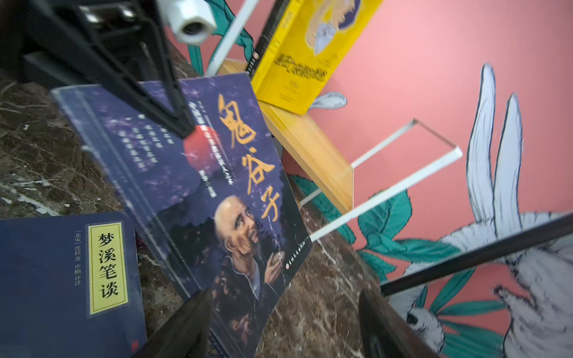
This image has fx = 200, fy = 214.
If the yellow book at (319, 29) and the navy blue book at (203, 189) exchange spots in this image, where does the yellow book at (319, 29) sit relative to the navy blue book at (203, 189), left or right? Left
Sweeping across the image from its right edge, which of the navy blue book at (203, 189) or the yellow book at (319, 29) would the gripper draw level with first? The yellow book
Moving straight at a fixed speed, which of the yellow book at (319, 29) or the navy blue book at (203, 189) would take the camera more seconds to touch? The yellow book
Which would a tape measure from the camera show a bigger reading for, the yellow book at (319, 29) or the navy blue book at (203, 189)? The yellow book
